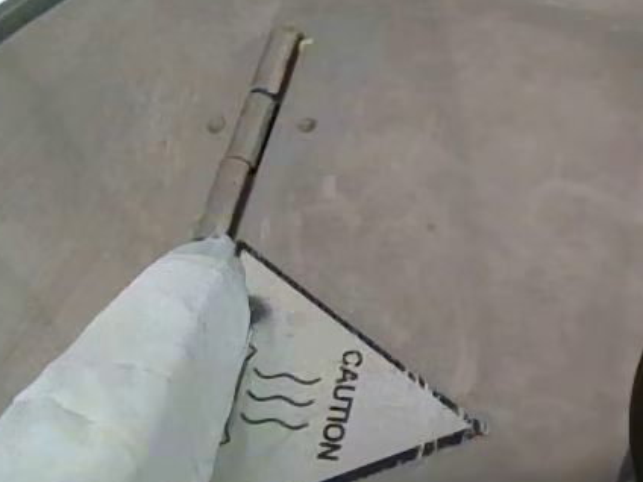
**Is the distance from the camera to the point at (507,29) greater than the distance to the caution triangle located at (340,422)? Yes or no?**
Yes.

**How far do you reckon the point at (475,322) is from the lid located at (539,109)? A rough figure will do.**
37 millimetres.

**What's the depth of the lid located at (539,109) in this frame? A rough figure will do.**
149 millimetres.

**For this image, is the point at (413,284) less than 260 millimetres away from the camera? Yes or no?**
Yes.

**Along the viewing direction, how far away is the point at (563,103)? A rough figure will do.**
149 millimetres.

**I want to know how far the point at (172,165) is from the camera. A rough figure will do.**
154 millimetres.

